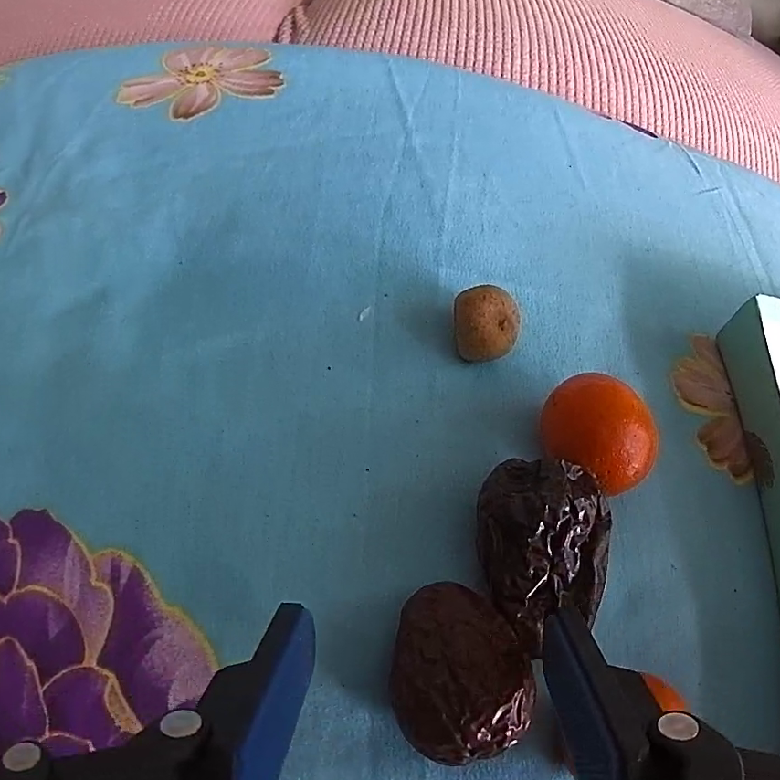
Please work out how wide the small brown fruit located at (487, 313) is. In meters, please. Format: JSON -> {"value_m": 0.022}
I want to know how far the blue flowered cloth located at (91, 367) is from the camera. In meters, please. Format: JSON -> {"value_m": 0.158}
